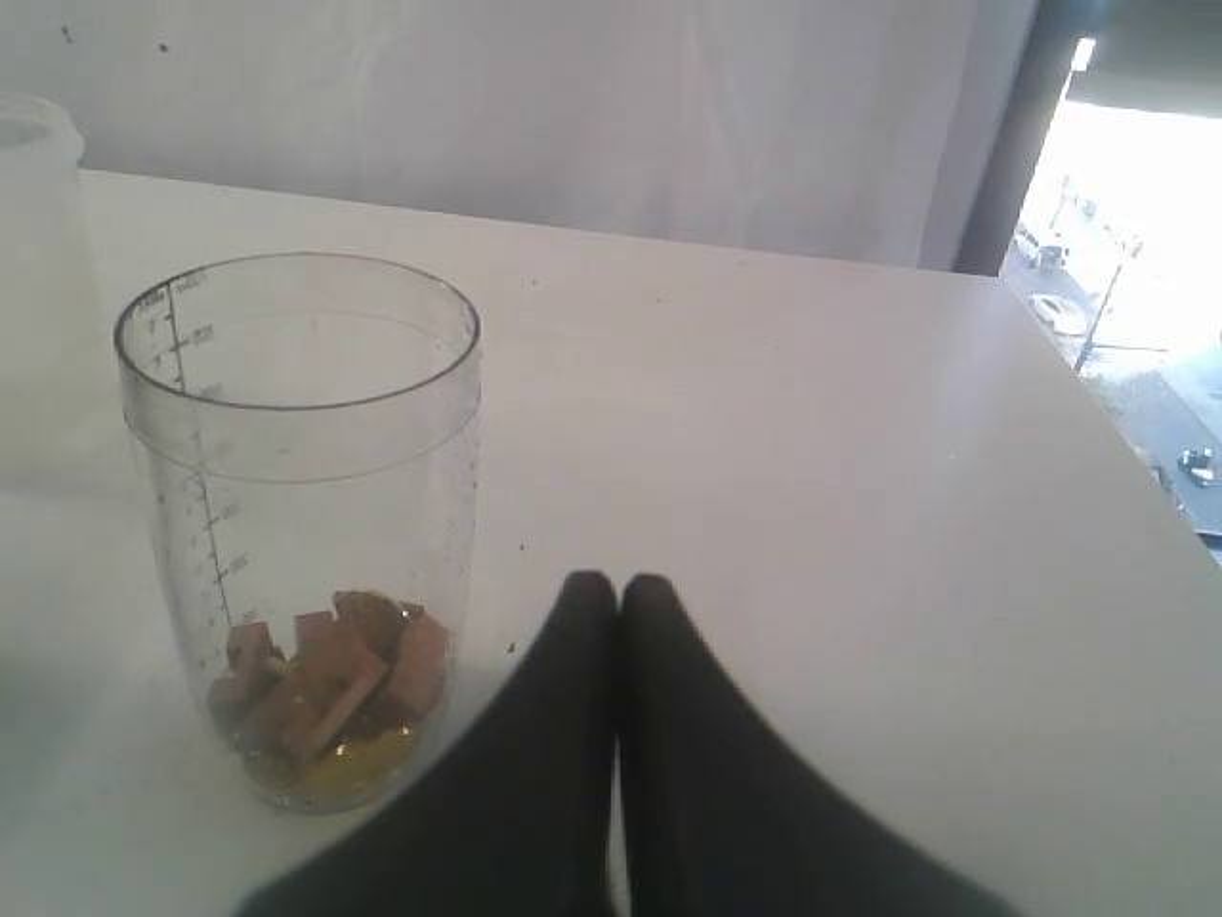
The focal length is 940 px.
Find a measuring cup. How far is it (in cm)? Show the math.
Pixel: (302, 386)
Endpoints: (296, 255), (296, 809)
Apparent size = 809 - 255 = 554 px
True size ~ 15.5 cm
Distance from the camera = focal length * true size / apparent size = 940 * 15.5 / 554 = 26.3 cm
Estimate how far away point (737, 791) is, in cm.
7.1
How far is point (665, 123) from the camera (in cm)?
73.7
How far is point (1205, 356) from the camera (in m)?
1.899
